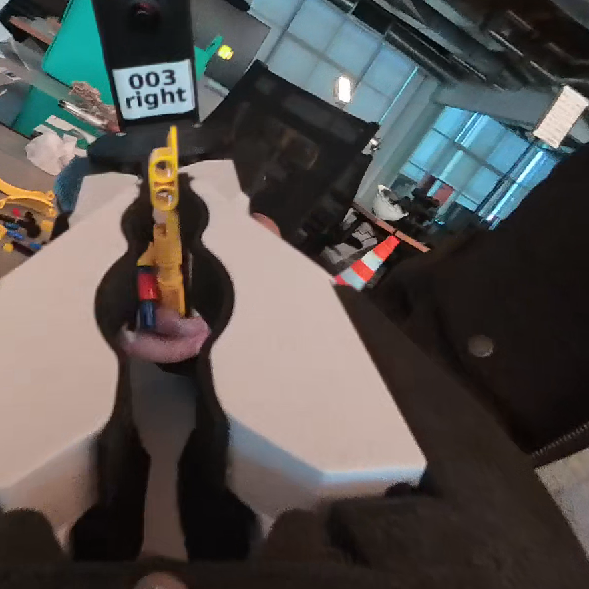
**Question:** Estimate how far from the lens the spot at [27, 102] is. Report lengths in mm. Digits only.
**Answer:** 864

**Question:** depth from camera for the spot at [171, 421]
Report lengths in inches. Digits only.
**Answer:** 14.4

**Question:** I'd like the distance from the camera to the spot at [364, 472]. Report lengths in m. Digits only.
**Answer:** 0.072

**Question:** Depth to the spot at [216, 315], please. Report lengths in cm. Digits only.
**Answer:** 10.5

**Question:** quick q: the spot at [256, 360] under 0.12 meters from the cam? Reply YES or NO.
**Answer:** YES

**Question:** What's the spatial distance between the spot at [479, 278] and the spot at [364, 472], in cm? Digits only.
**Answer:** 36.8

